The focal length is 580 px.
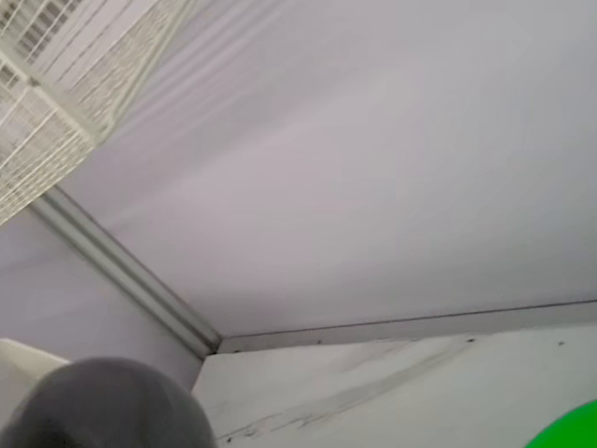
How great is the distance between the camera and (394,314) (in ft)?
1.84

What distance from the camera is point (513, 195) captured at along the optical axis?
42.8 cm

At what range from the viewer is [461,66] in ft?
1.22

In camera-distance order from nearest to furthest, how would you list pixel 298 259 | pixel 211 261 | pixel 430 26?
pixel 430 26
pixel 298 259
pixel 211 261

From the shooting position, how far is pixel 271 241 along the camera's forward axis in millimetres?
550

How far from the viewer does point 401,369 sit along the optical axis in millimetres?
507

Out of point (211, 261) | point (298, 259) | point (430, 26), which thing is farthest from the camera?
point (211, 261)

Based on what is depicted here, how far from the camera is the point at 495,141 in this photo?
0.40m

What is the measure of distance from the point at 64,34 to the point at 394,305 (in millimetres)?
345

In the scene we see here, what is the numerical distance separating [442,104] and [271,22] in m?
0.11

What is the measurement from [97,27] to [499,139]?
0.26 m

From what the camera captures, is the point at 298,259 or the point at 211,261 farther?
the point at 211,261

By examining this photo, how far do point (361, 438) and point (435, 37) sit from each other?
275mm

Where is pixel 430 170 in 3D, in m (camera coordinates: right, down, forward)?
(0.076, -0.031, 0.433)

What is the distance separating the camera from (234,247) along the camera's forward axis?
0.58 meters

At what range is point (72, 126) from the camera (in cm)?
21.3

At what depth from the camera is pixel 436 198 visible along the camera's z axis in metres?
0.45

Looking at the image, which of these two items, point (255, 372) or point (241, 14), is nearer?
point (241, 14)

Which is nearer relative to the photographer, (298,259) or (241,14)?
(241,14)

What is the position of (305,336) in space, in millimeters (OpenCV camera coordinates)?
(2, 106, 617)

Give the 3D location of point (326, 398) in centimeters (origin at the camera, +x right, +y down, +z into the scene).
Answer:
(1.9, 14.1, 53.4)

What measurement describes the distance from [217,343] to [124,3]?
44.0 cm

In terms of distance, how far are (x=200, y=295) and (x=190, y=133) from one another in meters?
0.24
